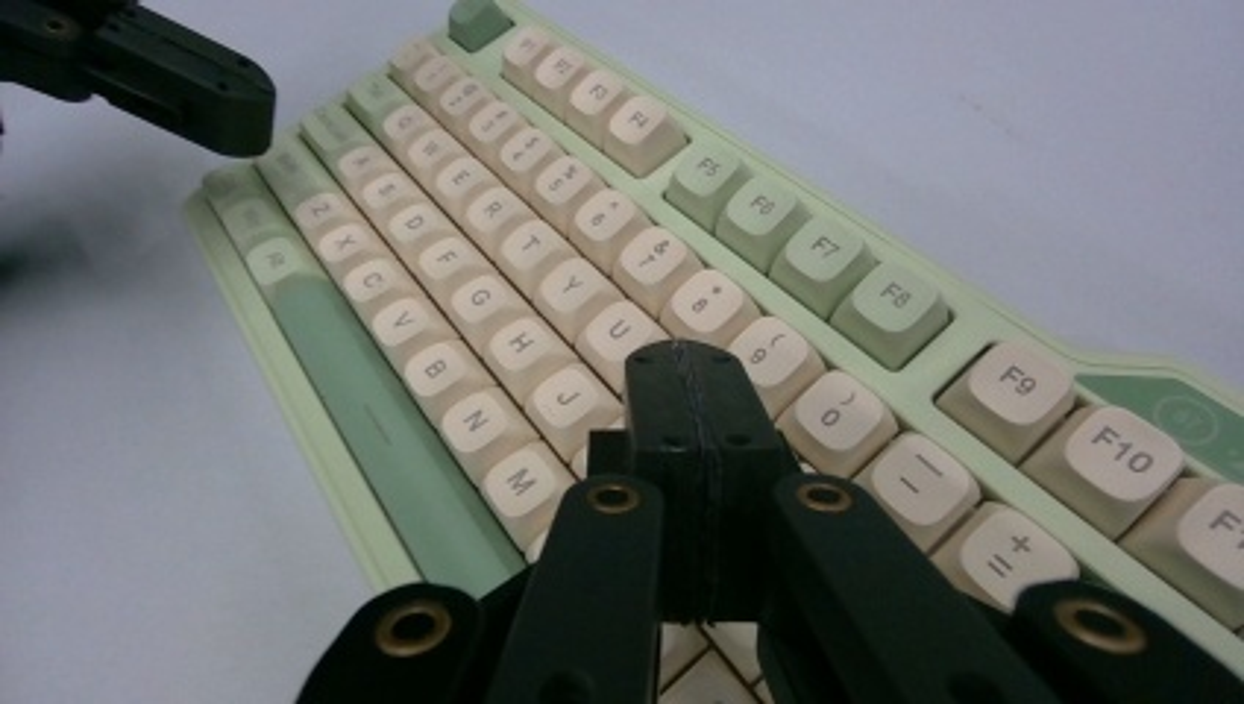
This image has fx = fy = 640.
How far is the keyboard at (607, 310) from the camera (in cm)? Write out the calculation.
True size ≈ 24.6 cm
Endpoints: (215, 271), (1187, 370)
Size in the image = √((1187 - 215)² + (370 - 271)²) = 977 px
Distance = focal length × true size / size in the image = 640 × 24.6 / 977 = 16.1 cm
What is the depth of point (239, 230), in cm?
19.6
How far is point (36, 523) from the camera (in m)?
0.182
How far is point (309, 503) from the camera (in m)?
0.171
